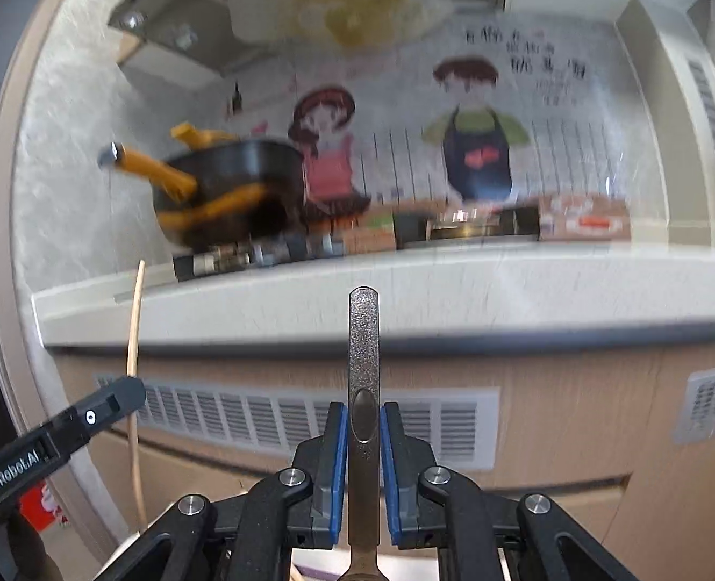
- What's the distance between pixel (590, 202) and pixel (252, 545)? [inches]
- 34.0 inches
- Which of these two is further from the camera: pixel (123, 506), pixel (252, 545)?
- pixel (123, 506)
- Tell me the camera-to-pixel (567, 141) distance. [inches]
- 24.8 inches
